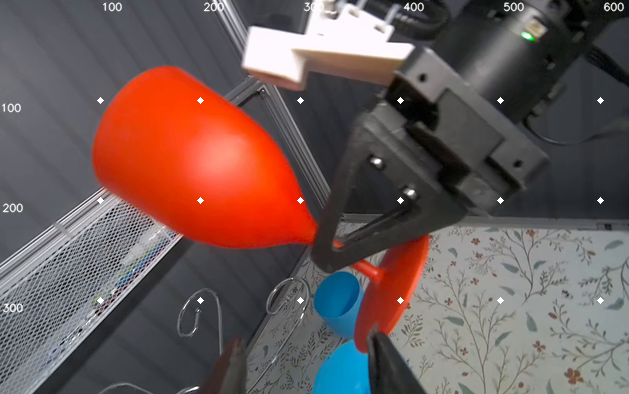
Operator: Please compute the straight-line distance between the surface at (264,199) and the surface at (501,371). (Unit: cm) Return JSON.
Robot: {"estimate_cm": 49.4}
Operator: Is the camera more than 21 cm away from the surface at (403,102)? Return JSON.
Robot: {"estimate": false}
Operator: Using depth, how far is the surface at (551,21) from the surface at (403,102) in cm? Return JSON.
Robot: {"estimate_cm": 6.7}
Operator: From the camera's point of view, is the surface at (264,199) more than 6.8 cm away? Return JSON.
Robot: {"estimate": true}
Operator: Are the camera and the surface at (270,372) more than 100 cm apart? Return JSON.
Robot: {"estimate": false}
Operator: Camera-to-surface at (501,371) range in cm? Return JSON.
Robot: {"estimate_cm": 44.7}
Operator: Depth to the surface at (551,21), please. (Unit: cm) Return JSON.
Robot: {"estimate_cm": 11.9}
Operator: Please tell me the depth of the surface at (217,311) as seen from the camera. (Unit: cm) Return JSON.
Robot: {"estimate_cm": 67.4}
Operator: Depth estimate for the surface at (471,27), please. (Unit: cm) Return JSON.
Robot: {"estimate_cm": 13.1}
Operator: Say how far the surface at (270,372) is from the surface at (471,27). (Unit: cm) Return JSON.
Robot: {"estimate_cm": 67.4}
